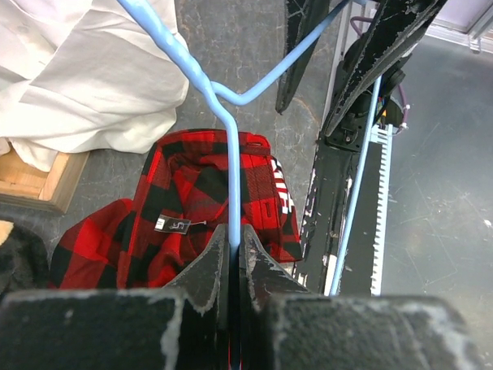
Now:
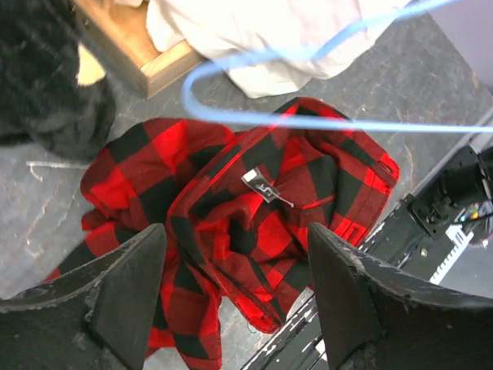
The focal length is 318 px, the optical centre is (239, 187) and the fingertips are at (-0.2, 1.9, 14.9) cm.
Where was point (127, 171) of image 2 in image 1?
[70, 286]
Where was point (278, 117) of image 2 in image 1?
[150, 167]
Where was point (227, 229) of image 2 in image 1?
[174, 272]
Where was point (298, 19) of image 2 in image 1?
[119, 83]
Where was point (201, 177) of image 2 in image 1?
[119, 255]
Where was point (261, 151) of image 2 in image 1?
[154, 201]
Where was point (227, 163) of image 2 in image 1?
[132, 231]
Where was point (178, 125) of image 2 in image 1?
[85, 225]
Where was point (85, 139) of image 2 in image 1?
[29, 282]
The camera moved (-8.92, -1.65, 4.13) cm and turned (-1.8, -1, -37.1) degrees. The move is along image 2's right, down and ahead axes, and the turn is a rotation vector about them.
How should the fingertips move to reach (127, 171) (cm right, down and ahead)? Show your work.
Match in image 1: (70, 286)
Lens distortion: small
Corrected for the turn = (70, 286) rotated by (1.8, 1, 37.1) degrees = (55, 157)
Disparity in x = 55 - 127 = -72 px
Pixels from centre = 55 - 239 = -184 px
Depth = (focal length * move right - pixels from centre * move ahead) / disparity = (318 * (-8.92) - (-184) * 4.13) / (-72) = (-2836.56 - (-759.92)) / (-72) = -2076.64 / (-72) = 28.8 cm
Right of the camera = (x - centre x) * depth / focal length = (127 - 239) * 28.8 / 318 = -10.1 cm
Down from the camera = (y - centre y) * depth / focal length = (171 - 187) * 28.8 / 318 = -1.4 cm
Offset = (right, down, depth) - fingertips = (-10.1, -1.4, 28.8) - (-0.2, 1.9, 14.9) = (-9.9, -3.3, 13.9) cm
Between the fingers? no
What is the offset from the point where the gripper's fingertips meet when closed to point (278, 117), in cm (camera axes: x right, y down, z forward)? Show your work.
Match in image 1: (150, 167)
Lens distortion: small
Corrected for the turn = (150, 167) rotated by (1.8, 1, 37.1) degrees = (188, 110)
Disparity in x = 188 - 278 = -90 px
Pixels from centre = 188 - 239 = -51 px
Depth = (focal length * move right - pixels from centre * move ahead) / disparity = (318 * (-8.92) - (-51) * 4.13) / (-90) = (-2836.56 - (-210.63)) / (-90) = -2625.93 / (-90) = 29.2 cm
Right of the camera = (x - centre x) * depth / focal length = (278 - 239) * 29.2 / 318 = 3.6 cm
Down from the camera = (y - centre y) * depth / focal length = (117 - 187) * 29.2 / 318 = -6.4 cm
Offset = (right, down, depth) - fingertips = (3.6, -6.4, 29.2) - (-0.2, 1.9, 14.9) = (3.8, -8.3, 14.3) cm
Between the fingers? no
